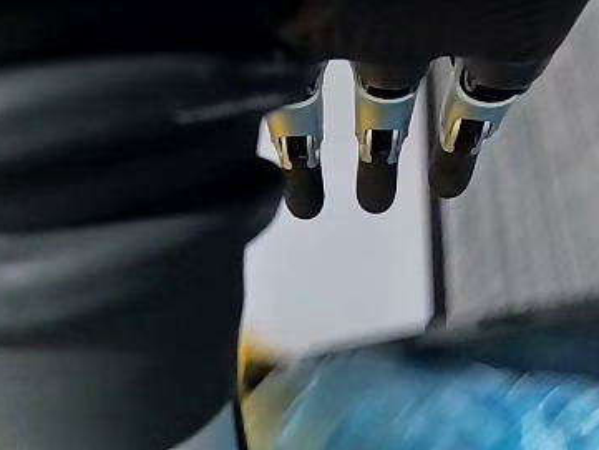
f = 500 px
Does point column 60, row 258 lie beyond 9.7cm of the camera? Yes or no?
no
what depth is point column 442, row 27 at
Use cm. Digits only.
7.1
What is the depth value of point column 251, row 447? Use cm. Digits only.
26.7
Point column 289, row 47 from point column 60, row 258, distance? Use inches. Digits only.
1.4
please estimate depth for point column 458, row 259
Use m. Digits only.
0.706
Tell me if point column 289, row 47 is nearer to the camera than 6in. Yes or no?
yes
